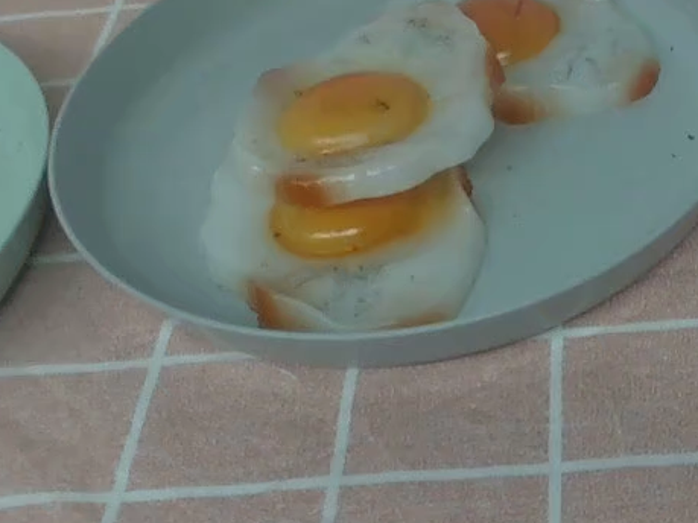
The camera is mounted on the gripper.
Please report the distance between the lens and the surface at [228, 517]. 29.8 centimetres
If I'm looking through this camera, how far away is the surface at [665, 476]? 27.9 centimetres
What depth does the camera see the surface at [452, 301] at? 32.2 centimetres
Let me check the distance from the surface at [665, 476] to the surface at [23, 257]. 17.3 centimetres
